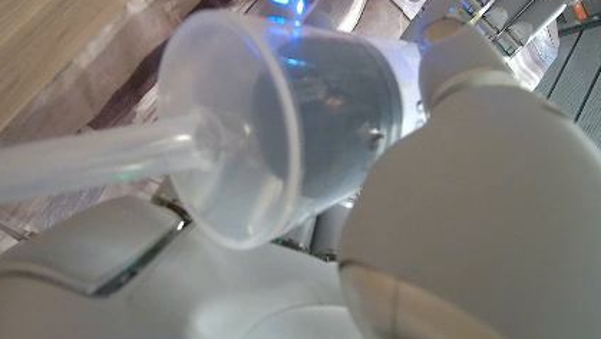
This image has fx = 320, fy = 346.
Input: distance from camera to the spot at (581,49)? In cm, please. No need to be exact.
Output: 175 centimetres.
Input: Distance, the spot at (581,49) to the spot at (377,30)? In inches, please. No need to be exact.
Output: 73 inches.
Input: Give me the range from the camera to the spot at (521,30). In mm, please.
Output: 211 millimetres.
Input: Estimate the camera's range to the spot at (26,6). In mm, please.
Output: 322 millimetres.
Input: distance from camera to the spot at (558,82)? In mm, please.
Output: 1729 millimetres.
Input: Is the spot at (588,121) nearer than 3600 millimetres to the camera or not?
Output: Yes.
